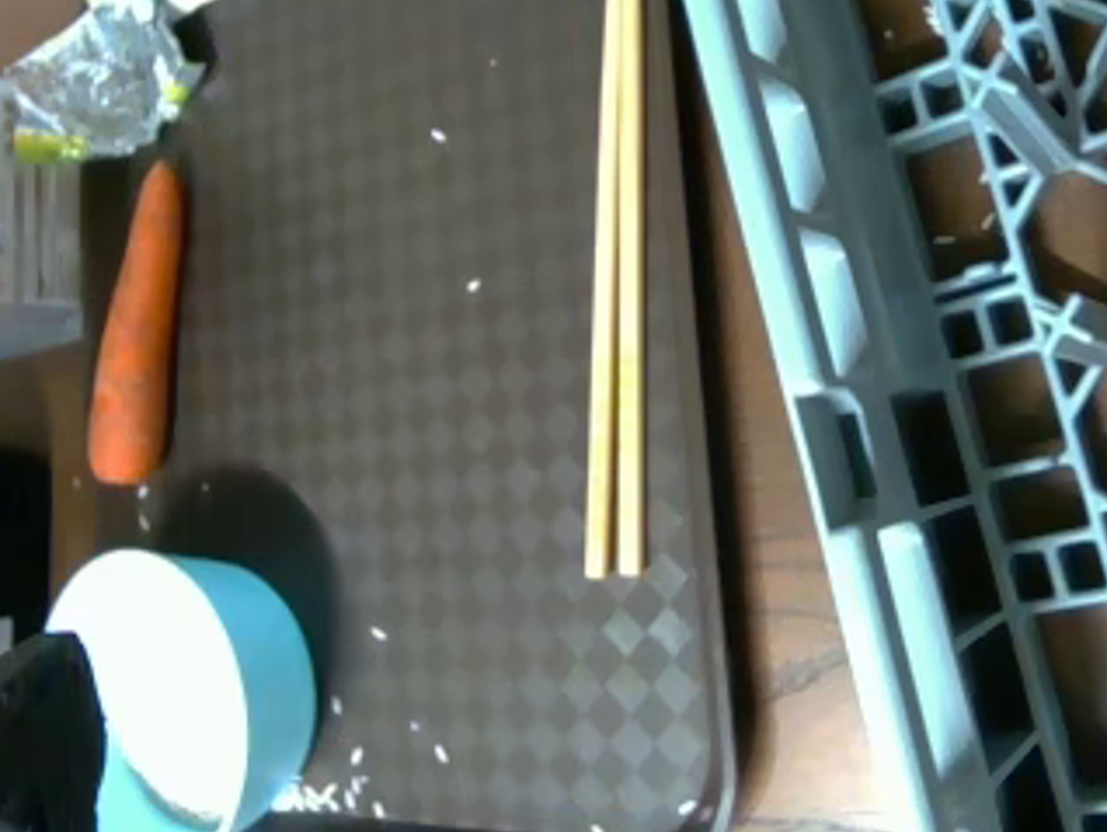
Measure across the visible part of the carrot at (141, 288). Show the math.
Actual size ≈ 13.3 cm
Edges: (122, 480), (154, 165)
Size in pixels = √((154 - 122)² + (480 - 165)²) = 317 px
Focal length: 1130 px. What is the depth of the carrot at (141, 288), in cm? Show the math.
Distance from the camera = focal length × actual size / size in pixels = 1130 × 13.3 / 317 = 47.4 cm
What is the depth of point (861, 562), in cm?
23.5
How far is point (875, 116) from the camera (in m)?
0.325
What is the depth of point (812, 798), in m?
0.338
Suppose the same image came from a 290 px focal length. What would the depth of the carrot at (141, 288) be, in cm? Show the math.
Distance from the camera = focal length × actual size / size in pixels = 290 × 13.3 / 317 = 12.2 cm
